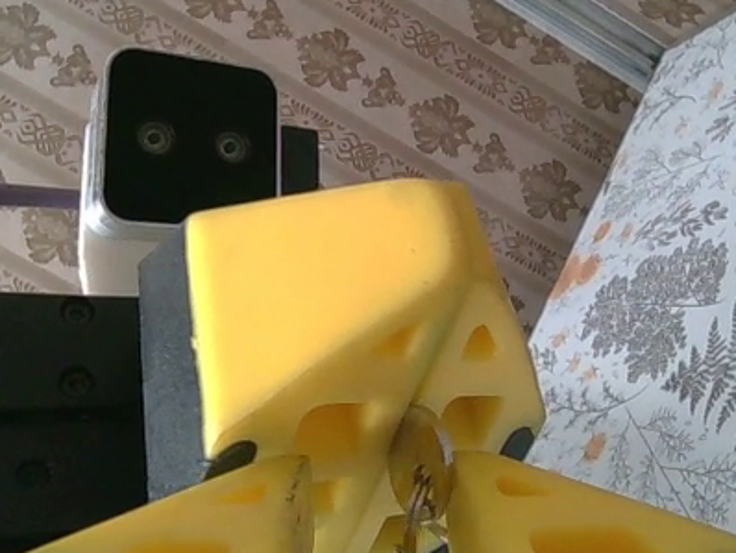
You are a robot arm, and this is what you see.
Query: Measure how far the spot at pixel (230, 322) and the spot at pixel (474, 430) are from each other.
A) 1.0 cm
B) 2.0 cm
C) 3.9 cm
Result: C
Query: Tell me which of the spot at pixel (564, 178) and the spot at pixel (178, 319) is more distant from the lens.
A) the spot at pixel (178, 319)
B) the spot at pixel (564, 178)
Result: B
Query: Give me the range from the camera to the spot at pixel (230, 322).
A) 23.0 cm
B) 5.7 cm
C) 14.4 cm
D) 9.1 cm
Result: D
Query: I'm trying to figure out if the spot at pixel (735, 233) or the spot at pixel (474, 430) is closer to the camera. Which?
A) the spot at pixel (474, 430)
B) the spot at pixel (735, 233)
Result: A
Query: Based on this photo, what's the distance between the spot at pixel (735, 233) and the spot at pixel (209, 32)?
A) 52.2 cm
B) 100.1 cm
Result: A
